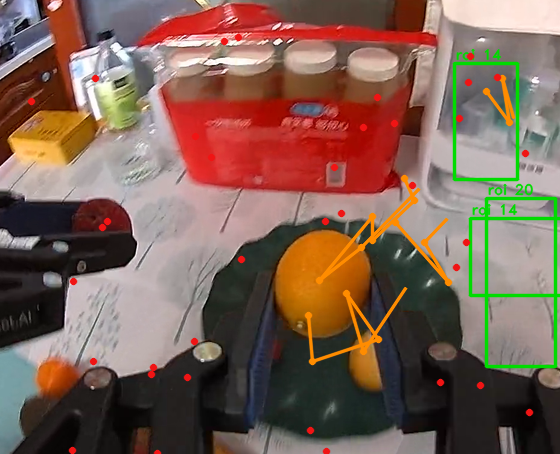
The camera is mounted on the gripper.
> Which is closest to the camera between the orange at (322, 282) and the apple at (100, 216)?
It's the orange.
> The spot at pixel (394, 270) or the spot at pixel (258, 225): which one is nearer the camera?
That's the spot at pixel (394, 270).
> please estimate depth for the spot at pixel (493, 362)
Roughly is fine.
Looks like 30 cm.
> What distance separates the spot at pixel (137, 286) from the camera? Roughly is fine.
Roughly 40 cm.
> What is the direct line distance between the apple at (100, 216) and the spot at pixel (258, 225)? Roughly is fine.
I get 29 cm.
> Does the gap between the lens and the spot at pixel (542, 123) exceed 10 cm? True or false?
true
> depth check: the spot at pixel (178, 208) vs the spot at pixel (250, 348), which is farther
It would be the spot at pixel (178, 208).
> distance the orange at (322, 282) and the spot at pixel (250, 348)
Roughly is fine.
Around 3 cm, point to point.
